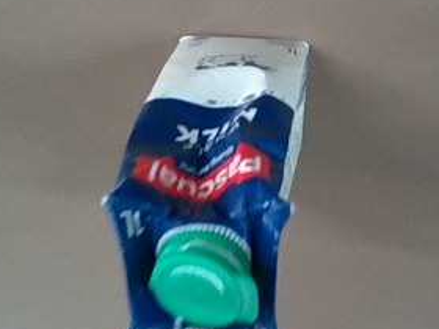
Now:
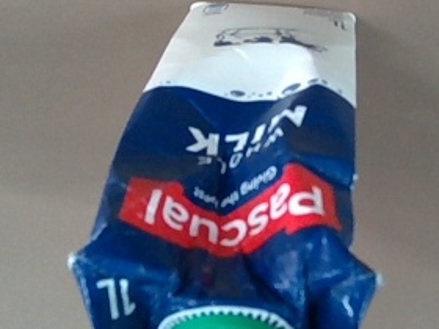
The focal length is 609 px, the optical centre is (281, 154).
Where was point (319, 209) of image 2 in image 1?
[257, 168]
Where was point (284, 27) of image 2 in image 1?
[248, 54]
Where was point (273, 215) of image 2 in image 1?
[230, 175]
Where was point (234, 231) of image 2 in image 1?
[206, 188]
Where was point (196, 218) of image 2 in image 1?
[182, 180]
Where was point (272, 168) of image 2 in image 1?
[230, 147]
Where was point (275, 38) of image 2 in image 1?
[240, 62]
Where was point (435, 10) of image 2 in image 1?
[369, 37]
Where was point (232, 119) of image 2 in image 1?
[208, 119]
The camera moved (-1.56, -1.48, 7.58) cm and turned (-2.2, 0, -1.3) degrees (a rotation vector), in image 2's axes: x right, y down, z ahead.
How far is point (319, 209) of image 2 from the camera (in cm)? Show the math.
Same point in image 1: (257, 168)
Lens distortion: small
Corrected for the turn = (257, 168) rotated by (2.2, 0, 1.3) degrees = (257, 144)
Disparity in y = 144 - 209 = -65 px
Pixels from centre = 144 - 154 = -10 px
Depth = (focal length × move down - pixels from centre × move ahead) / disparity = (609 × (-1.48) - (-10) × 7.58) / (-65) = (-901.32 - (-75.8)) / (-65) = -825.52 / (-65) = 12.7 cm
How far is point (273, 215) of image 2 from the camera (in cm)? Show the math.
Same point in image 1: (230, 175)
Lens distortion: small
Corrected for the turn = (230, 175) rotated by (2.2, 0, 1.3) degrees = (230, 150)
Disparity in y = 150 - 215 = -65 px
Pixels from centre = 150 - 154 = -4 px
Depth = (focal length × move down - pixels from centre × move ahead) / disparity = (609 × (-1.48) - (-4) × 7.58) / (-65) = (-901.32 - (-30.32)) / (-65) = -871 / (-65) = 13.4 cm
